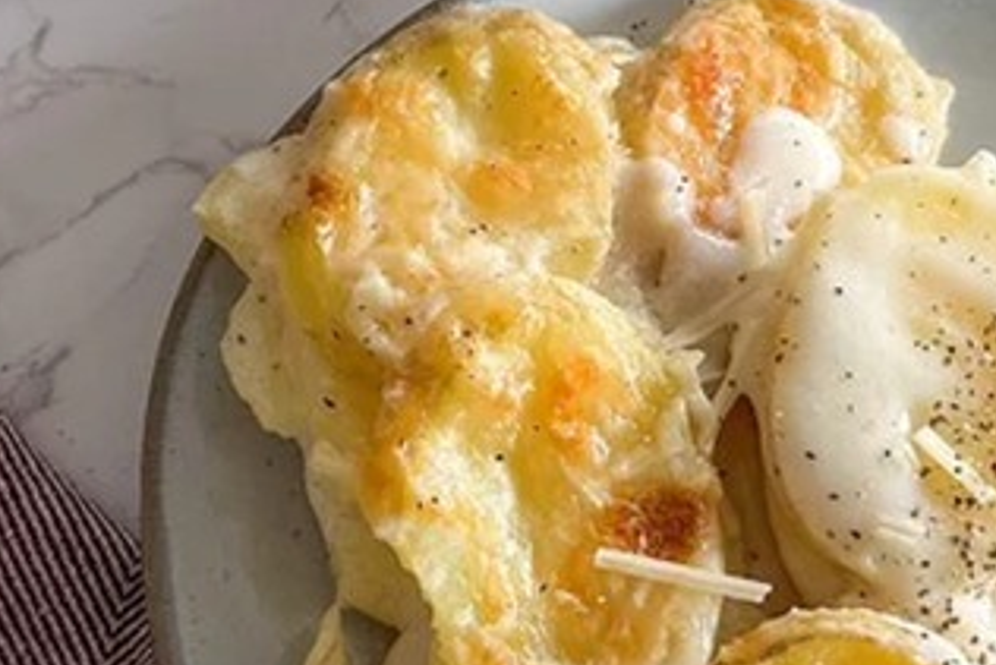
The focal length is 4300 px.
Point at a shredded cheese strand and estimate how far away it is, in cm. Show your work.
Location: (682, 575)
Edges: (597, 556), (767, 594)
Size in pixels = √((767 - 597)² + (594 - 556)²) = 174 px
Actual size ≈ 2.5 cm
Depth = focal length · actual size / size in pixels = 4300 · 2.5 / 174 = 61.8 cm
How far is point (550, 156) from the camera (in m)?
0.643
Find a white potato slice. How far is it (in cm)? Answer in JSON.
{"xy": [540, 518], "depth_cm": 62.3}
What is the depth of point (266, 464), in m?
0.655
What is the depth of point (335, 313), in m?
0.634
